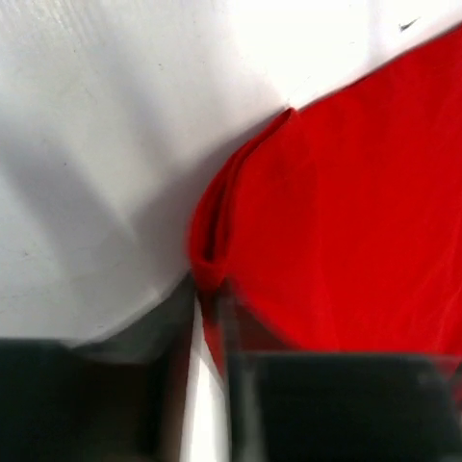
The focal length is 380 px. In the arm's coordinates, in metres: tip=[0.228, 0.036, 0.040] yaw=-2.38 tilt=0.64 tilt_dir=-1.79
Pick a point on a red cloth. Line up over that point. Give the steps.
Red cloth: pixel (364, 225)
Going straight down, the gripper lands at: (174, 242)
Gap right in the picture ≈ 0.126 m
Gap up in the picture ≈ -0.026 m, after correcting for the viewing angle (in raw pixels, the point is above the landing spot)
Picture right, in the arm's axes = (cos(yaw), sin(yaw)) = (cos(-2.38), sin(-2.38)) = (-0.724, -0.690)
Picture up, in the arm's axes = (-sin(yaw), cos(yaw)) = (0.690, -0.724)
Move = gap right × picture right + gap up × picture up = 0.126 × (-0.724, -0.690) + (-0.026) × (0.690, -0.724) = (-0.109, -0.068) m
Goal = tip + move = (0.228, 0.036) + (-0.109, -0.068) = (0.119, -0.032) m
Length of the move = √((-0.109)² + (-0.068)²) = 0.128 m
Already lined up (within 0.02 m)? 0.128 ≥ 0.02, so no
